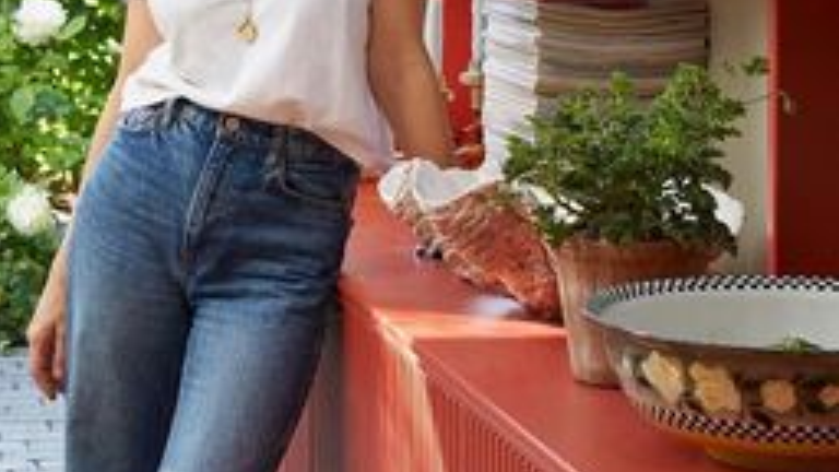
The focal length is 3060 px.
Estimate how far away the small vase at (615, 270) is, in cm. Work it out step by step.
Endpoints: (549, 257), (717, 257)
Actual size ~ 15.9 cm
Size in the image = 717 - 549 = 168 px
Distance = focal length * actual size / size in the image = 3060 * 15.9 / 168 = 289.6 cm
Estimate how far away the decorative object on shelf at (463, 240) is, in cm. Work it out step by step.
Endpoints: (377, 186), (557, 292)
Actual size ~ 22.2 cm
Size in the image = sqrt((557 - 377)**2 + (292 - 186)**2) = 209 px
Distance = focal length * actual size / size in the image = 3060 * 22.2 / 209 = 325.0 cm
